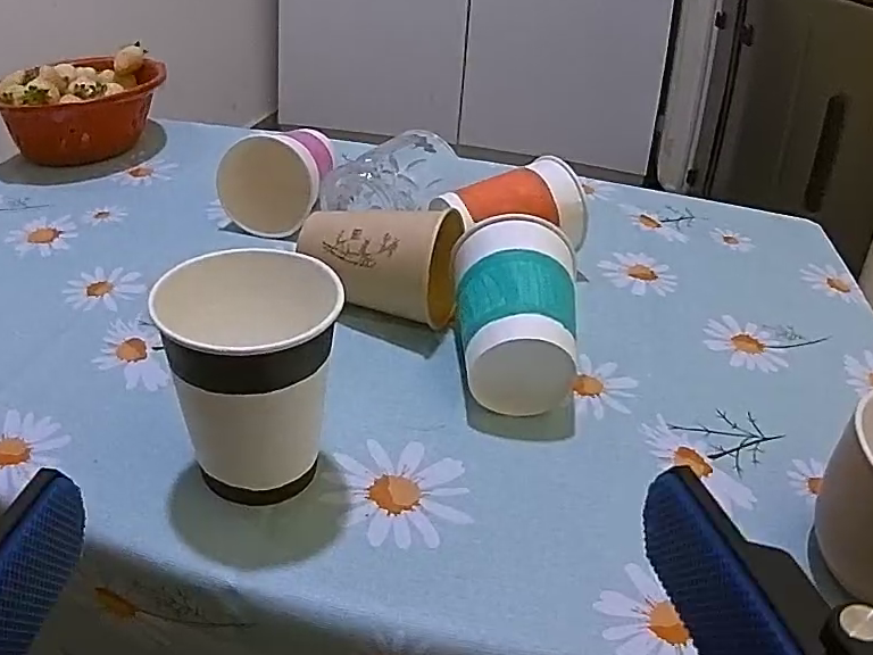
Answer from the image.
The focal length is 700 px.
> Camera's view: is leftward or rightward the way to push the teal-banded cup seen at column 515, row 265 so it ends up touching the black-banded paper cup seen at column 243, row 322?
leftward
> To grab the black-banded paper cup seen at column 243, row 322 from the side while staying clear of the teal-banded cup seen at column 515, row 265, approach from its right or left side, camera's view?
left
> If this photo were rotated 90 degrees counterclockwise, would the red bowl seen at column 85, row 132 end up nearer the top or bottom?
bottom
